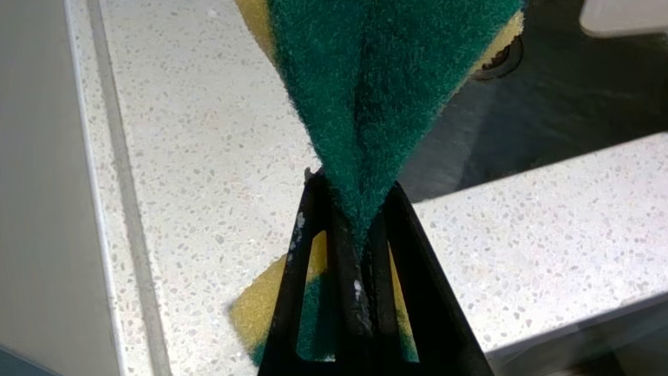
### Please determine whether point (133, 326) is closer to the camera than point (74, 363). Return JSON.
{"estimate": false}

### Depth of point (70, 313) from the viewer, in cm? Return JSON.
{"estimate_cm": 24.2}

### Report the depth difference of point (194, 82) with respect to point (63, 185). Give it in cm. Return JSON.
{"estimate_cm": 11.9}

